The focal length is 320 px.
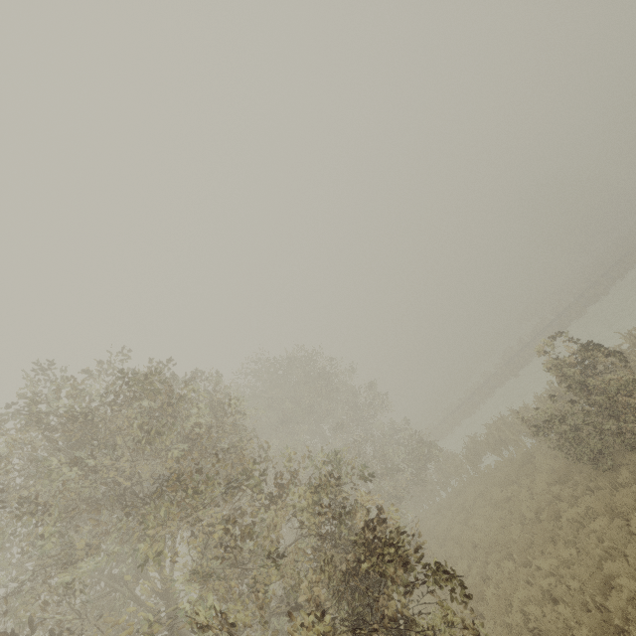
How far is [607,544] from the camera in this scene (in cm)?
873

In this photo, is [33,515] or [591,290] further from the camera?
[591,290]

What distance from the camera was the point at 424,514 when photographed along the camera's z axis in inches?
779

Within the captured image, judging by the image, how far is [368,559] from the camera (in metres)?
5.49

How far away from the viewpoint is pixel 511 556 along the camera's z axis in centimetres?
1180

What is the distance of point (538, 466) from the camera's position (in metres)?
14.8

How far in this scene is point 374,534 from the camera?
5.66 m

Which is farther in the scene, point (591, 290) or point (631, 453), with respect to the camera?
point (591, 290)

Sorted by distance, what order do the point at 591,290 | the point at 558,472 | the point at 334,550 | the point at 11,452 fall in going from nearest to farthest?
the point at 11,452 < the point at 334,550 < the point at 558,472 < the point at 591,290

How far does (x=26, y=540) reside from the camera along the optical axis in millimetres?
5035

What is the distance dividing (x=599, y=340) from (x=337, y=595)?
29.7 metres

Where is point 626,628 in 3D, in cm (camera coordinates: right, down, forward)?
(657, 661, 677)

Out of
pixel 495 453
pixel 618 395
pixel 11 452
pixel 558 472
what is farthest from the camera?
pixel 495 453

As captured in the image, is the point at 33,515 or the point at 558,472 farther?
the point at 558,472

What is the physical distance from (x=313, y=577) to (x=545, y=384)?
28660mm

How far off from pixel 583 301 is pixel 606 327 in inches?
441
